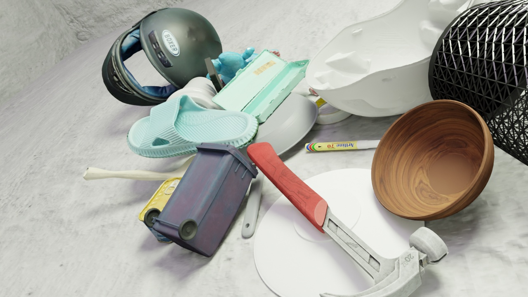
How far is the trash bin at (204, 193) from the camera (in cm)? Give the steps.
Edges: (236, 148), (178, 244)
Physical size across the view ~ 17.2 cm
Size in the image = sqrt((236 - 178)**2 + (244 - 148)**2) = 112 px
Focal length ~ 380 px
Distance = focal length * physical size / size in the image = 380 * 17.2 / 112 = 58.4 cm
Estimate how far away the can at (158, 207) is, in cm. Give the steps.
Edges: (170, 178), (161, 242)
Physical size across the view ~ 11.0 cm
Size in the image = sqrt((170 - 161)**2 + (242 - 178)**2) = 65 px
Distance = focal length * physical size / size in the image = 380 * 11.0 / 65 = 64.3 cm
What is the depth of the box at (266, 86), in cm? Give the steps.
Edges: (212, 100), (308, 61)
Physical size across the view ~ 21.3 cm
Size in the image = sqrt((308 - 212)**2 + (100 - 61)**2) = 104 px
Distance = focal length * physical size / size in the image = 380 * 21.3 / 104 = 77.8 cm
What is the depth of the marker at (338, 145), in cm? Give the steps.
Edges: (305, 148), (378, 144)
Physical size across the view ~ 12.1 cm
Size in the image = sqrt((378 - 305)**2 + (148 - 144)**2) = 73 px
Distance = focal length * physical size / size in the image = 380 * 12.1 / 73 = 63.0 cm
